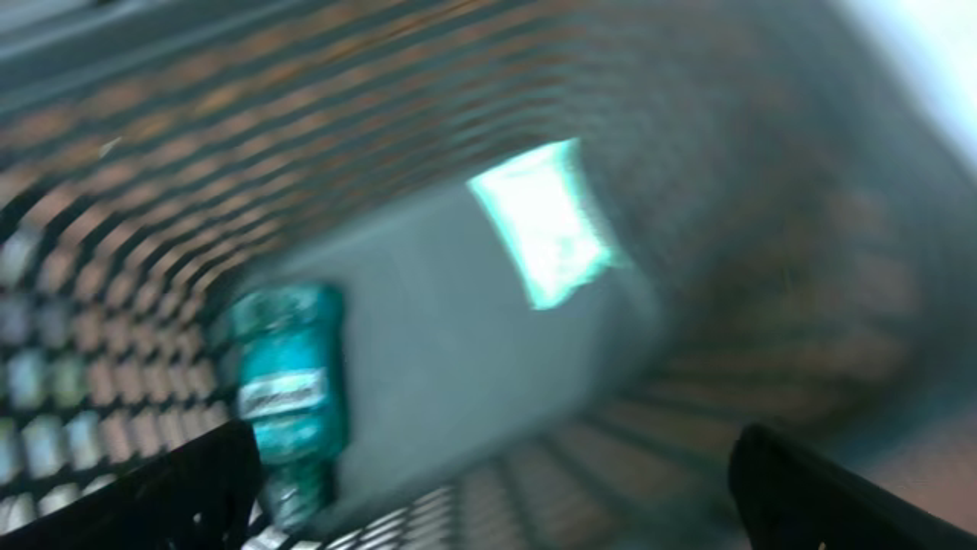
Turning the camera which way, left or right, would succeed in moving the teal packet at column 287, row 382 toward the centre of the frame? -> Left
Looking from the camera, where would a wedge on the teal packet at column 287, row 382 stop it from drifting sideways into the pale green packet at column 547, row 222, right or left? -> Right
Compared with the pale green packet at column 547, row 222, does the teal packet at column 287, row 382 have more room between it and the photo's bottom edge? -> No
